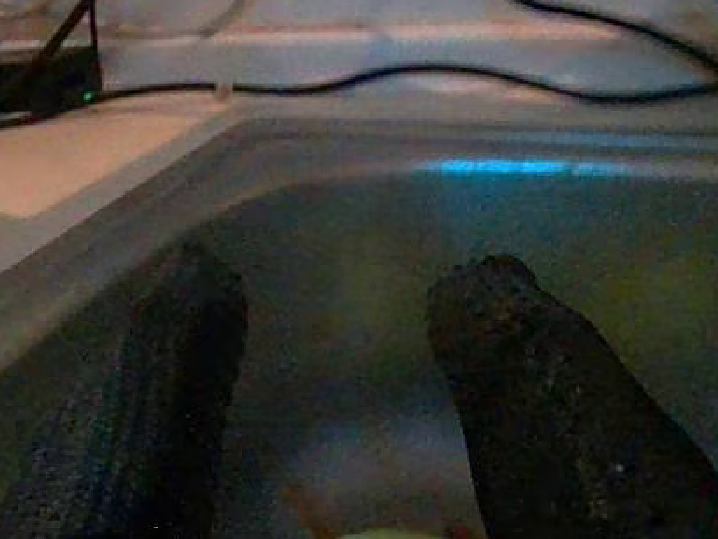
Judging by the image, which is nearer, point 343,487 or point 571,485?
point 571,485

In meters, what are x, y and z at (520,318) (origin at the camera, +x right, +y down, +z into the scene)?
(0.019, 0.006, 0.085)

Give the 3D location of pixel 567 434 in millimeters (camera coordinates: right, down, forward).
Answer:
(20, 16, 70)

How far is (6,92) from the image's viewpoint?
0.434 m

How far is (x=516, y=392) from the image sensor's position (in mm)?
78

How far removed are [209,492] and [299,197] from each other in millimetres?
255

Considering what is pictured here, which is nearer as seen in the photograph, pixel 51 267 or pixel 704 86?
pixel 51 267

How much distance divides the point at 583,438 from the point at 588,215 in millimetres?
262

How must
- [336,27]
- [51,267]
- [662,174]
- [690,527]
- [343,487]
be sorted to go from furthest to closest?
[336,27] → [343,487] → [662,174] → [51,267] → [690,527]

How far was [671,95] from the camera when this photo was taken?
354 mm

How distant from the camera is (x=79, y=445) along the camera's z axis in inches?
2.46

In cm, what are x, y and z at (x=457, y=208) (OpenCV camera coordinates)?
(4.4, -2.8, 32.8)

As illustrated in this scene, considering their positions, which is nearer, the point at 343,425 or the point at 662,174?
the point at 662,174

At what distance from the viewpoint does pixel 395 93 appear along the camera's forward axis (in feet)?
1.300

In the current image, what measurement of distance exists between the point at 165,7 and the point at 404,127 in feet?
0.618

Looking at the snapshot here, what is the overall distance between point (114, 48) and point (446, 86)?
0.222m

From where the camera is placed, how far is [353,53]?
1.327 ft

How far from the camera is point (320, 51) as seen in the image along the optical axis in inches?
16.13

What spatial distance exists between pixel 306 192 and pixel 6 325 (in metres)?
0.147

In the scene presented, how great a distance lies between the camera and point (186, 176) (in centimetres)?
32.3

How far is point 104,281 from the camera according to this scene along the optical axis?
0.810 feet

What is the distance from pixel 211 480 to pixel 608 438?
3.9cm

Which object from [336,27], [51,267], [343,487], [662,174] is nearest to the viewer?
[51,267]
